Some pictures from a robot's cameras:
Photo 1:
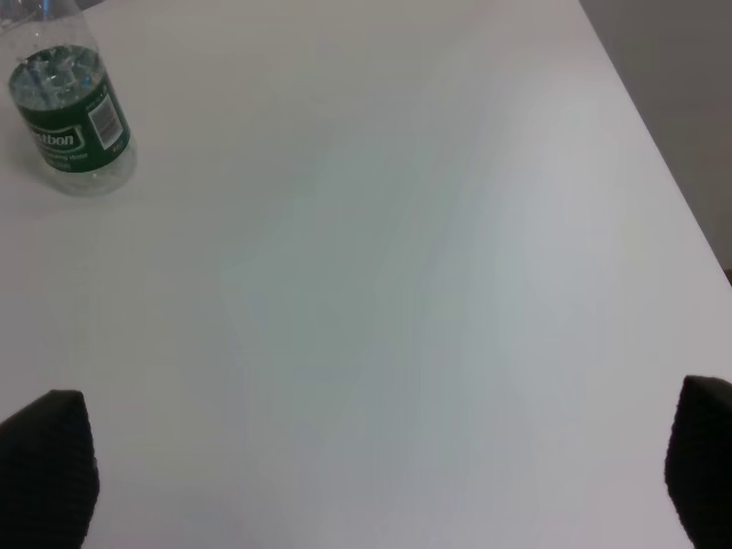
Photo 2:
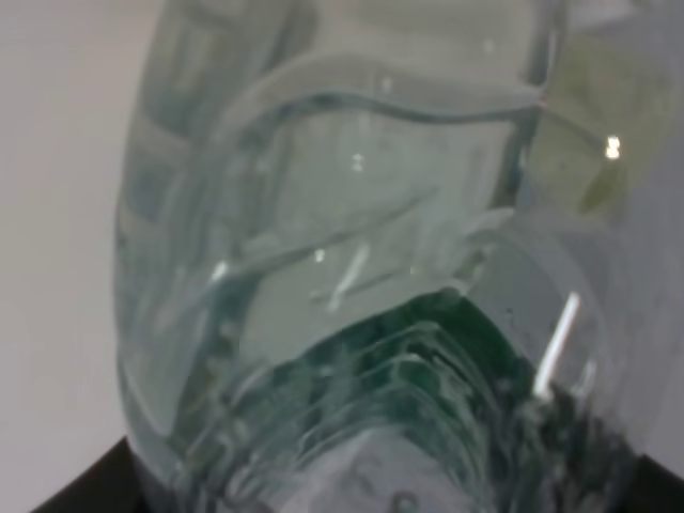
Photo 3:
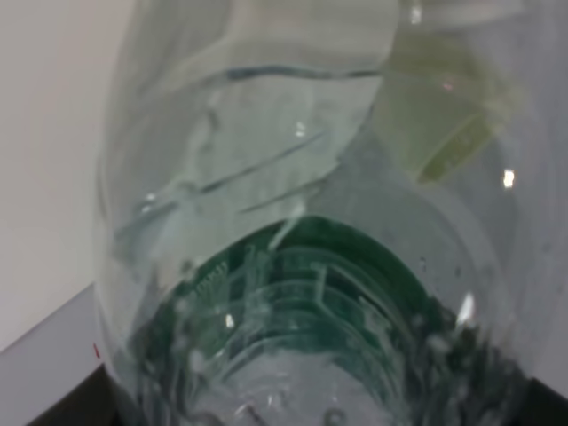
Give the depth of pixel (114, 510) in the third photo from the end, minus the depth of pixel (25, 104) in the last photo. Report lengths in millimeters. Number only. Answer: 119
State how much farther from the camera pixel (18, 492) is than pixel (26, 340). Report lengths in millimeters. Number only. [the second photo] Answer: 87
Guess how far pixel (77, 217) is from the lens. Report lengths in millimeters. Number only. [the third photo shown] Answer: 318
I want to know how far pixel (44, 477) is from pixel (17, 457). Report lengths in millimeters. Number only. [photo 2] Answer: 42
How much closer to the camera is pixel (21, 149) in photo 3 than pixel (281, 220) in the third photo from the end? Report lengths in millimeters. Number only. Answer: 208
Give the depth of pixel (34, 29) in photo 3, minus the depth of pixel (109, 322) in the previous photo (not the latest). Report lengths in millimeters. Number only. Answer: -92
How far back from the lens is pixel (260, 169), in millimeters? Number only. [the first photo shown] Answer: 473
